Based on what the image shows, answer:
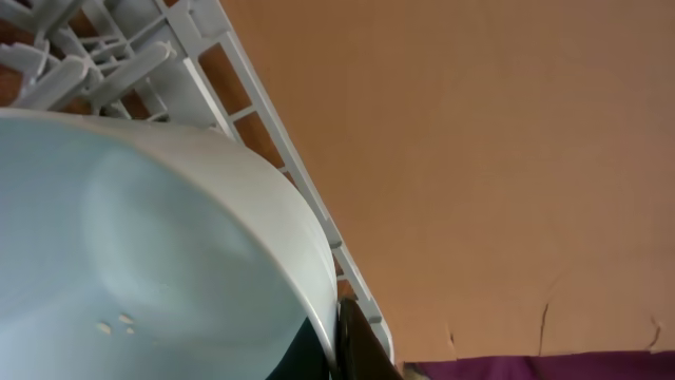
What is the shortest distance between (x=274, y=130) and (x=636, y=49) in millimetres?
304

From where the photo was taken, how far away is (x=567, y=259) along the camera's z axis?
38.3cm

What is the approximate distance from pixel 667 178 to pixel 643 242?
0.241 ft

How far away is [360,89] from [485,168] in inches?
6.15

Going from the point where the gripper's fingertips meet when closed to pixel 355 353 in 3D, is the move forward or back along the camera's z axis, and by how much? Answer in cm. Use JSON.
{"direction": "back", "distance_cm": 3.2}

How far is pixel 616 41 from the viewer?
0.282 meters

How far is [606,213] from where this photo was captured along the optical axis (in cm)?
34.9

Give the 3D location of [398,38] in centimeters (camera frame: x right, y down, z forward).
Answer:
(6.0, -14.2, 32.2)

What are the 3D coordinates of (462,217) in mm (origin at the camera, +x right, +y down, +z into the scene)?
(148, 33, 394)

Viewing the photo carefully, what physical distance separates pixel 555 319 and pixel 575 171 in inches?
7.95

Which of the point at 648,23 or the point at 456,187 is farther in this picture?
the point at 456,187

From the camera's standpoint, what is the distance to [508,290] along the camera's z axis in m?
0.423

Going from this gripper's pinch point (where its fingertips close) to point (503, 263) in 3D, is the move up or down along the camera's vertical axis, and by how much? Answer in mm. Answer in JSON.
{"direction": "down", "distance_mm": 54}

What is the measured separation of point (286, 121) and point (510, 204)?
0.266 m

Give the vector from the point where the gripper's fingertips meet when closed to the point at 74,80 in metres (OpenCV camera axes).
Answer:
(-0.120, -0.085, 0.061)

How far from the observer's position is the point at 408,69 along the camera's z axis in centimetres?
33.3

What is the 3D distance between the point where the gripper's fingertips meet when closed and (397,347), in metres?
0.493

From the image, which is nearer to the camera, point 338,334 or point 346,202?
point 338,334

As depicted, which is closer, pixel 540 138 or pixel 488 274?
pixel 540 138

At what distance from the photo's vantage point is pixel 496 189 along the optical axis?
0.368 meters

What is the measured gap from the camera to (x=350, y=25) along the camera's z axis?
32.7 centimetres

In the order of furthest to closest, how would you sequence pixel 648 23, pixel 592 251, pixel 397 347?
pixel 397 347, pixel 592 251, pixel 648 23

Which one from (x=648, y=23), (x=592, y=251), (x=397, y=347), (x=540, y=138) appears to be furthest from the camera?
(x=397, y=347)

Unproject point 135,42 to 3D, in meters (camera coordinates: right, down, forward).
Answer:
(-0.149, -0.109, 0.254)

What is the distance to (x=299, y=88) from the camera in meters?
0.371

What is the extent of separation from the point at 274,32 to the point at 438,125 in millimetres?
193

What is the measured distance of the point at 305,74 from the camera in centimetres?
36.2
